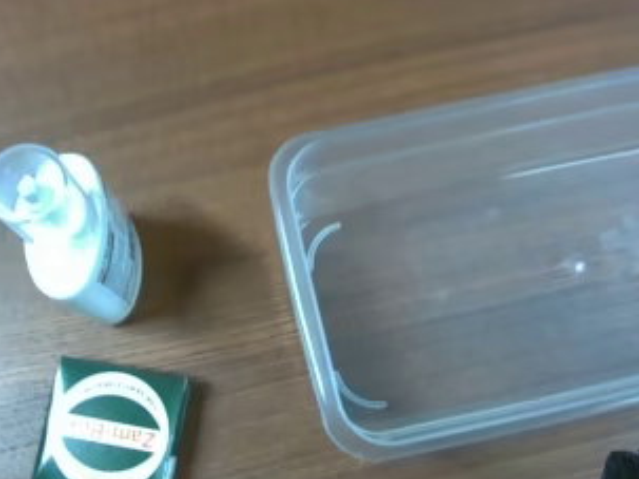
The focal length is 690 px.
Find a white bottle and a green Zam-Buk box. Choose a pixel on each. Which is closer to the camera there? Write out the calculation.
White bottle: pixel (47, 197), depth ≈ 23.9 cm
Green Zam-Buk box: pixel (117, 406), depth ≈ 32.6 cm
Depths: 23.9 < 32.6
Closer: white bottle
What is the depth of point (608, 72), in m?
0.40
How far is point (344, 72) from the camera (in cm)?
39.7
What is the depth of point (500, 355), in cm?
35.6
